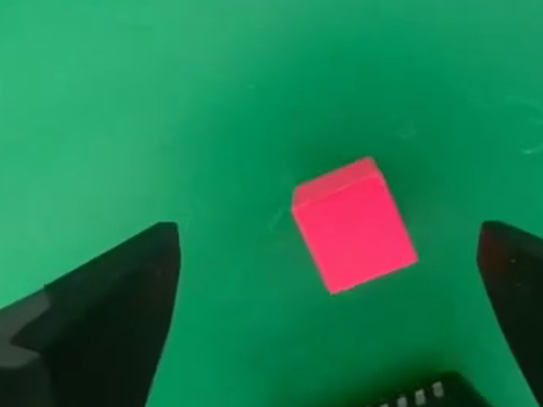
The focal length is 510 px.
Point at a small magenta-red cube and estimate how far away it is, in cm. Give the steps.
Location: (353, 225)
Opposite edges: (306, 245), (395, 207)
Size in pixels = √((395 - 306)² + (245 - 207)²) = 97 px
Real size ≈ 3.0 cm
Distance from the camera = focal length · real size / size in pixels = 510 · 3.0 / 97 = 15.8 cm
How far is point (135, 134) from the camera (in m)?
0.196
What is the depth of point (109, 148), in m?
0.198
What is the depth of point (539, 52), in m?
0.173
